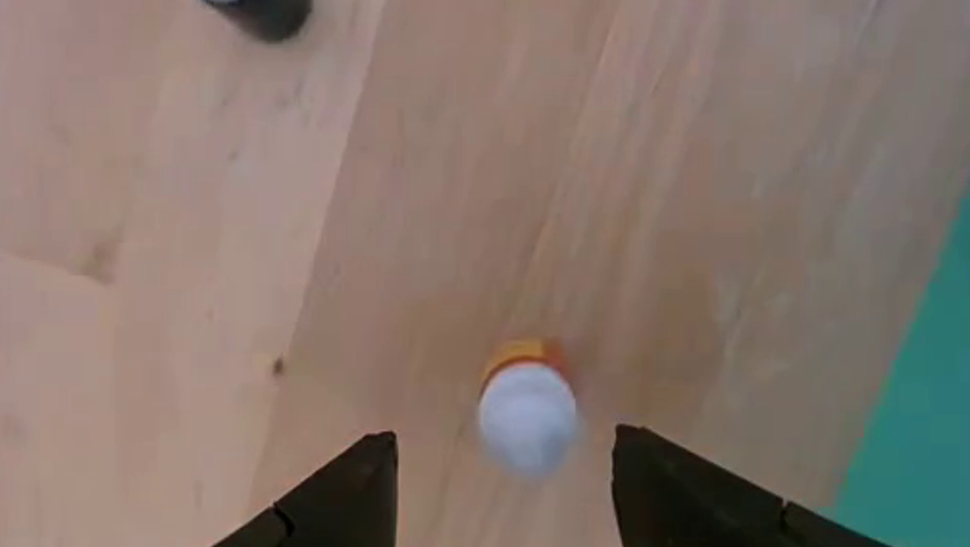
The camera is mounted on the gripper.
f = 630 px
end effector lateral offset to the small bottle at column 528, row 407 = Right: 5 millimeters.
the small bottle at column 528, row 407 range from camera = 107 millimeters.
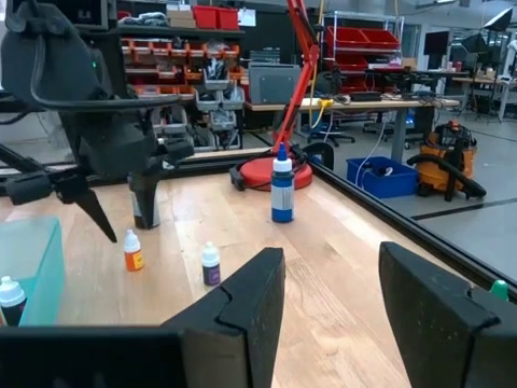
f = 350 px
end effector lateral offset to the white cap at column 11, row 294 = Left: 266 millimeters.
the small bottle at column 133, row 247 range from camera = 401 millimeters.
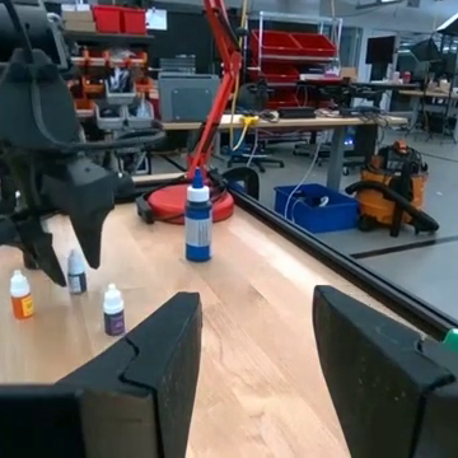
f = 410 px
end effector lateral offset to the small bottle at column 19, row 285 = Left: 205 millimeters.
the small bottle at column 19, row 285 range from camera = 400 millimeters.
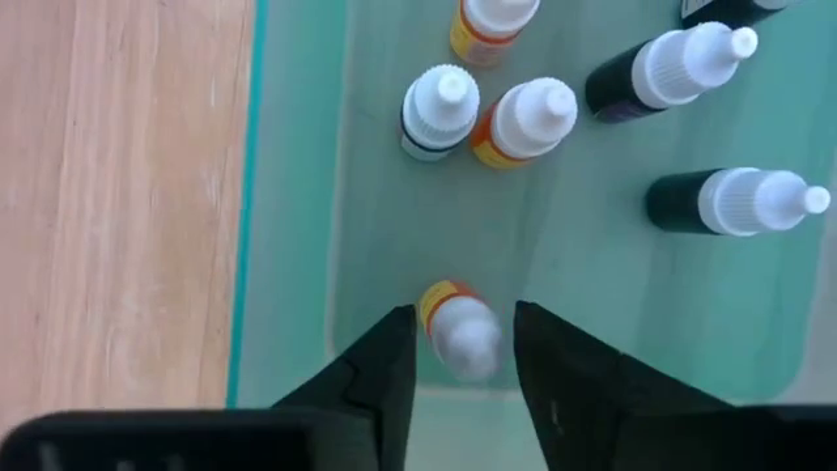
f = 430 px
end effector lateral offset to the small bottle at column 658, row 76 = Right: 48 millimeters.
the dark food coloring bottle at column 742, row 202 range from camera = 104 millimeters.
